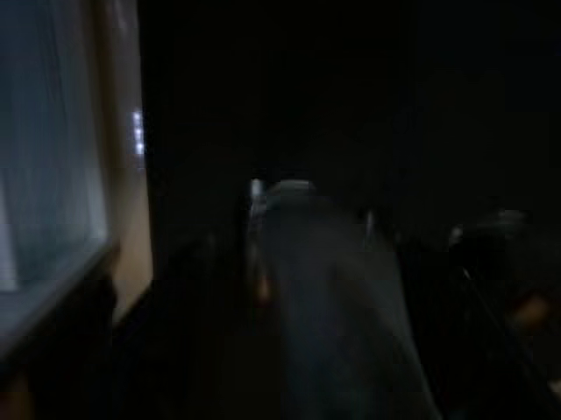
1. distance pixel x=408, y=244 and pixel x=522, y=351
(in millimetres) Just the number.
43
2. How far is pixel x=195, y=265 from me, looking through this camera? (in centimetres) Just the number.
9.0
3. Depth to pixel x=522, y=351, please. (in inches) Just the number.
2.5
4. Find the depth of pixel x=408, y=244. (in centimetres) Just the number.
10.3
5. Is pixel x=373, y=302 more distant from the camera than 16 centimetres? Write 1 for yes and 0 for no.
0
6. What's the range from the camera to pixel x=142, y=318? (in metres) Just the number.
0.069
